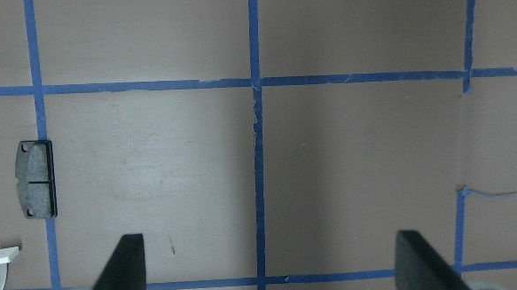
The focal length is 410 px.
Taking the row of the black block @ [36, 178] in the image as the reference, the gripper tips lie below it.
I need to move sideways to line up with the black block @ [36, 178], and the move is 0.235 meters to the left.
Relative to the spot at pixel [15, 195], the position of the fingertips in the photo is lower.
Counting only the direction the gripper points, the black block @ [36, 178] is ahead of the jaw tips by 0.287 meters.
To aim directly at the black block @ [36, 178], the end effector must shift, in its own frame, down.
